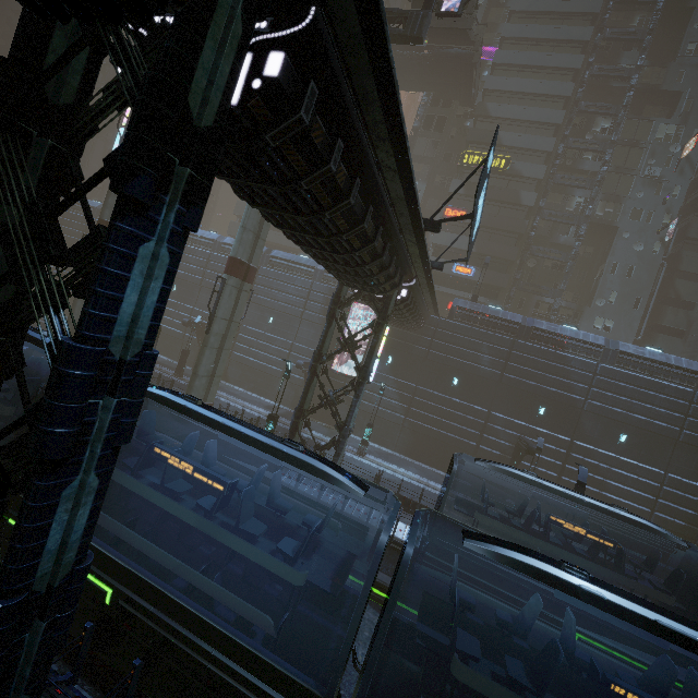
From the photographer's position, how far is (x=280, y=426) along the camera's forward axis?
85.4 ft

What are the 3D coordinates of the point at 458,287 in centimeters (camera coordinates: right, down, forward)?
(1210, -680, 3853)

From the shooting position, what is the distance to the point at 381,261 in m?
11.8

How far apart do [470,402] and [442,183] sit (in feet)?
93.4

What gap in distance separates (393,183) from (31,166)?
7.55 meters

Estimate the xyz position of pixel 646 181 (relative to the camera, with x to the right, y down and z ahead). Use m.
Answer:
(31.14, -17.54, 36.56)

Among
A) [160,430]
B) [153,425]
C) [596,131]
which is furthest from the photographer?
[596,131]

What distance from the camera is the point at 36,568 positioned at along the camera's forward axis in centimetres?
409

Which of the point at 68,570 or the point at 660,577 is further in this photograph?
the point at 660,577

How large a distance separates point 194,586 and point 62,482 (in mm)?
4528

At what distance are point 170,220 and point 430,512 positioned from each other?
18398 millimetres

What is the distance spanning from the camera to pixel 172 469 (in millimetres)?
7578

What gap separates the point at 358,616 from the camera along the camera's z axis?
571 cm

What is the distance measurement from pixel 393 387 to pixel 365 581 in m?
24.3

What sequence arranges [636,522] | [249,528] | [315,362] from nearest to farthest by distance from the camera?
1. [249,528]
2. [636,522]
3. [315,362]

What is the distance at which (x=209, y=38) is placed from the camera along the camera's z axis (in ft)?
13.2

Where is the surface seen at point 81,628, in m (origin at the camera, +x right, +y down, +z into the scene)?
(-5.58, 5.83, 7.27)

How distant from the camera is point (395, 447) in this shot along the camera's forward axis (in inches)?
1173

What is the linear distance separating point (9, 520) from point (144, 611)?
4.04m

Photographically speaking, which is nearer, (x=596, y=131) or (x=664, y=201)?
(x=664, y=201)

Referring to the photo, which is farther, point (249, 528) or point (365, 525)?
point (365, 525)

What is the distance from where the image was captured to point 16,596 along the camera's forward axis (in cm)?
399

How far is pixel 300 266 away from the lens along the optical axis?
110 feet
